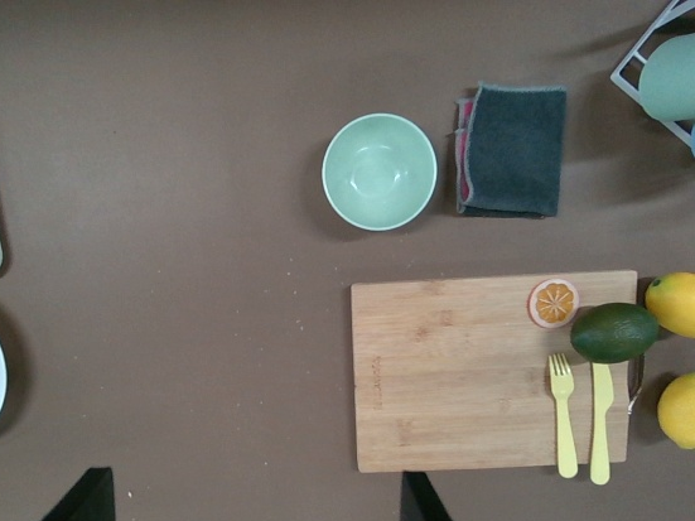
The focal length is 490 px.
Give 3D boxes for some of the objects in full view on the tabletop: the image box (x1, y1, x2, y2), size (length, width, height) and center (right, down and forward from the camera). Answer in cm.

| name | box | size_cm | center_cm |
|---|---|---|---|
| dark folded cloth | [455, 83, 566, 218] | [14.0, 11.7, 4.2] | [17.8, -11.8, 56.9] |
| green bowl | [322, 114, 436, 231] | [11.8, 11.7, 4.6] | [3.2, -9.5, 56.0] |

